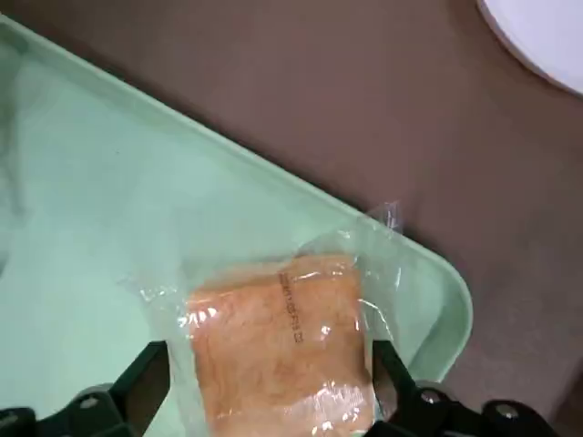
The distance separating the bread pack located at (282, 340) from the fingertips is 0.012 m.
